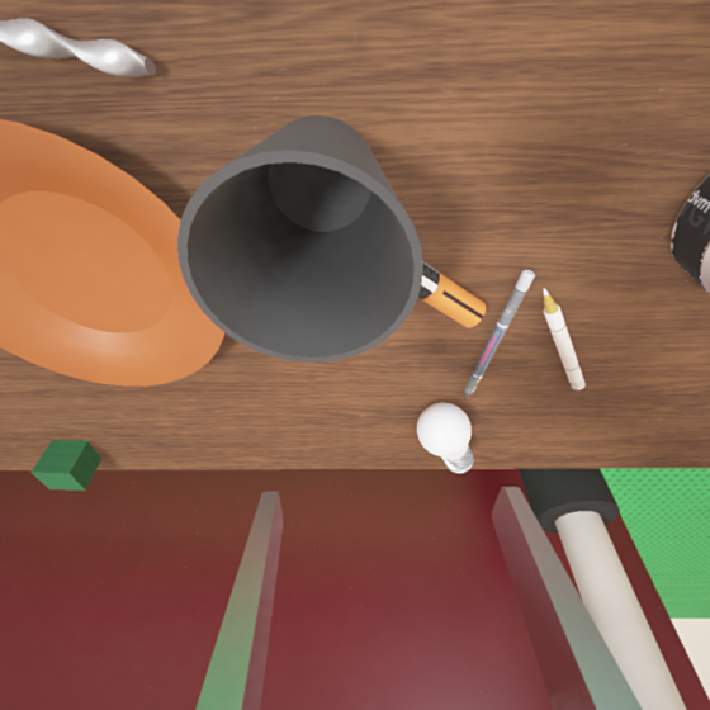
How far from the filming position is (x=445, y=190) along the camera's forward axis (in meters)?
0.196

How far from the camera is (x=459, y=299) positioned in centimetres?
22.4

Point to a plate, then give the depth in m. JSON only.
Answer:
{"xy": [91, 269], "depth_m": 0.226}

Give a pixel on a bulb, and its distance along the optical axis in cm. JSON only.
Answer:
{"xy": [446, 435], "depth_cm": 28.9}

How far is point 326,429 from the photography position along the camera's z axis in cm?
34.8

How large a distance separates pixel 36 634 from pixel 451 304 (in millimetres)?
652

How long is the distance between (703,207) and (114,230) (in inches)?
11.79

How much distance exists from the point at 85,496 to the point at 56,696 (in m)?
0.254

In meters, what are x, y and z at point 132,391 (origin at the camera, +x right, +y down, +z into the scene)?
(-0.181, 0.029, 0.312)

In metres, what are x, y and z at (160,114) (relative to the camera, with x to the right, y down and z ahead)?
(-0.088, -0.108, 0.172)

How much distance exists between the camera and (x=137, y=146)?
0.182 metres

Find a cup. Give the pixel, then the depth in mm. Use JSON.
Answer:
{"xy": [302, 246], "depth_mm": 197}

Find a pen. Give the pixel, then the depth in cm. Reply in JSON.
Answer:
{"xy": [500, 330], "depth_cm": 25.3}

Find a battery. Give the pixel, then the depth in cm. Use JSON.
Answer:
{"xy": [450, 298], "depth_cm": 22.2}

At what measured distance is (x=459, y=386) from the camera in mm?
304

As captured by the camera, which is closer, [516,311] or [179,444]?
[516,311]

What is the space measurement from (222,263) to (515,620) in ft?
1.842

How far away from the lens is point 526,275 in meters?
0.223

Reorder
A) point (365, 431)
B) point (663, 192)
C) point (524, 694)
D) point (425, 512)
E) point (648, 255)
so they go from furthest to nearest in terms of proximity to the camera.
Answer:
point (425, 512) > point (524, 694) > point (365, 431) > point (648, 255) > point (663, 192)

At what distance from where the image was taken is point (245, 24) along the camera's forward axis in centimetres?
15.0

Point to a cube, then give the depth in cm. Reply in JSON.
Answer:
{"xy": [67, 464], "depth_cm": 34.8}

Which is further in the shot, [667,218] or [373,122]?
[667,218]

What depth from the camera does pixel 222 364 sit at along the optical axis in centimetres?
28.9
